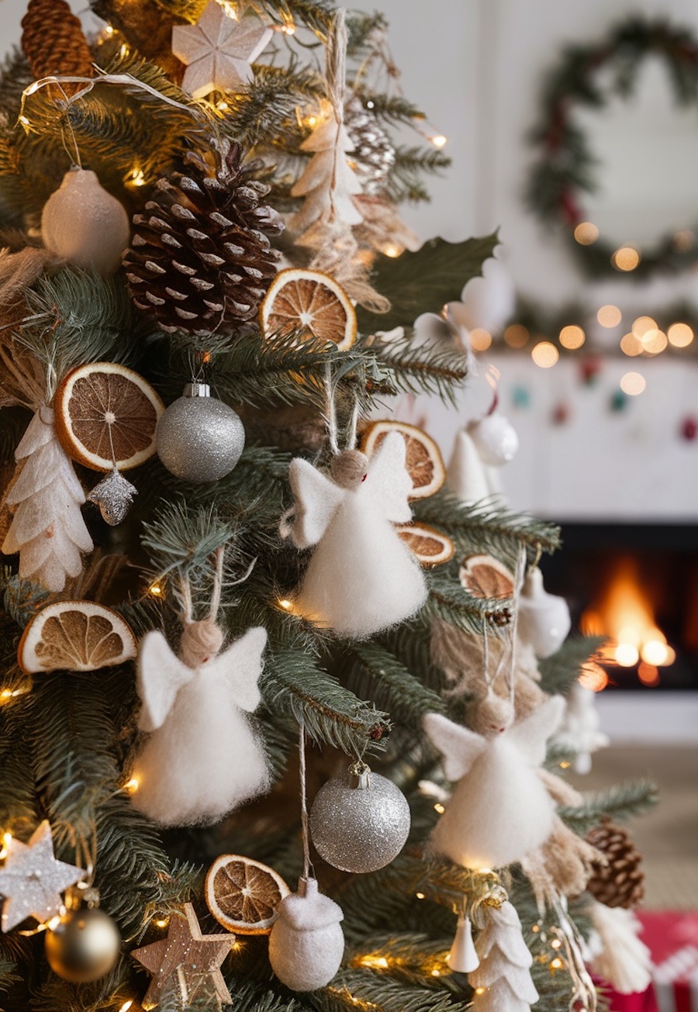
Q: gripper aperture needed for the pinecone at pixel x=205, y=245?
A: Somewhere near 72 millimeters.
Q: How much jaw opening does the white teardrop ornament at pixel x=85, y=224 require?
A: Roughly 44 millimeters.
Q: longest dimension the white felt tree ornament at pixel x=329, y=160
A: Around 126 millimeters, longest side.
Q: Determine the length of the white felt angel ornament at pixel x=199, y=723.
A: Roughly 121 millimeters at its longest.
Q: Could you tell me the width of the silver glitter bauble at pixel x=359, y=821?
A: Best guess: 48 millimeters.
